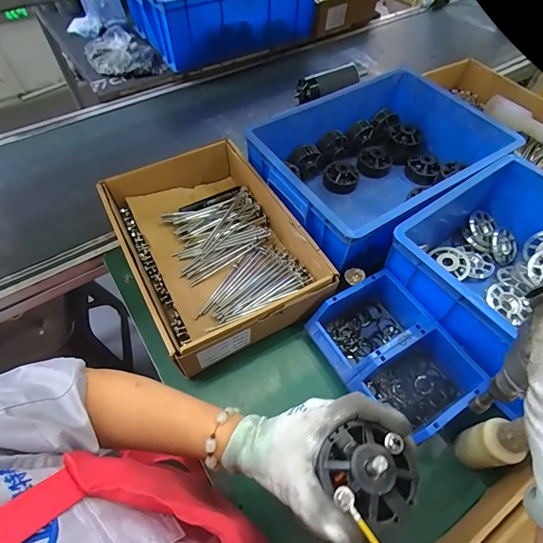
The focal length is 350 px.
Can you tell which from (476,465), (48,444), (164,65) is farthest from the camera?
(164,65)

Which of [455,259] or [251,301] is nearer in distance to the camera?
[251,301]

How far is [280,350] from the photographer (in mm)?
557

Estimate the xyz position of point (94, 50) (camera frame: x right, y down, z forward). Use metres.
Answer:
(-0.536, -0.669, 1.055)

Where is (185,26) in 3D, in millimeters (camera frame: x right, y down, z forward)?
(-222, -635, 900)

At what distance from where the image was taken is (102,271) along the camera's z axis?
2.235ft

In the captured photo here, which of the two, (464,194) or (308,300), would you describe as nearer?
(308,300)

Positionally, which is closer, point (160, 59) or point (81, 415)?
point (81, 415)

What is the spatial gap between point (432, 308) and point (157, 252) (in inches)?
17.34

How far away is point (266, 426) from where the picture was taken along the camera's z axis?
315 mm

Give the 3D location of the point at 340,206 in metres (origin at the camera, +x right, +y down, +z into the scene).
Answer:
(0.145, -0.138, 0.735)

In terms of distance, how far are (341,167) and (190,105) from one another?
48.2 cm

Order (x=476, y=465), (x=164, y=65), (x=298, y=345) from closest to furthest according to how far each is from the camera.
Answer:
(x=476, y=465)
(x=298, y=345)
(x=164, y=65)

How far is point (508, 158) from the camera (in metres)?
0.579

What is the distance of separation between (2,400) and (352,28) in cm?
139.6

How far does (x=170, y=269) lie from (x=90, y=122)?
2.004 feet

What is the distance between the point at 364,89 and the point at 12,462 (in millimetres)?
774

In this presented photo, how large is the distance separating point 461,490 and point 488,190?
48.3 centimetres

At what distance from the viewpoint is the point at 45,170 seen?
0.791 m

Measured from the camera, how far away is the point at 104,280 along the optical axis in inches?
42.21

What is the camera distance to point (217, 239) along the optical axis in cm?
60.7

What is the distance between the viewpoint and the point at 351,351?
0.545 m

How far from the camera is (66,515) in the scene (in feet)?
0.686
